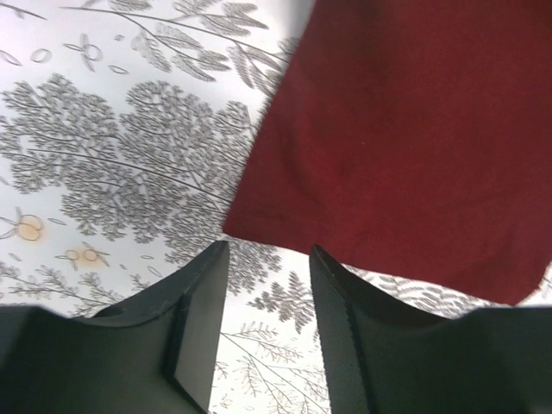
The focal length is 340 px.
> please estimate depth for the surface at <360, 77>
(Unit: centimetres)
Approximately 14.1 centimetres.
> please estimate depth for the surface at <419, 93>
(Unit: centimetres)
Approximately 14.7 centimetres.
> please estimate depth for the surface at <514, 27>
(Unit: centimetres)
Approximately 13.5 centimetres.
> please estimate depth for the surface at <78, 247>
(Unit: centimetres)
Approximately 17.0 centimetres.
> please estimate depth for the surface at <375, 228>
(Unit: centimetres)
Approximately 17.7 centimetres.
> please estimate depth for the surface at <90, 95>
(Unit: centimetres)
Approximately 13.9 centimetres.
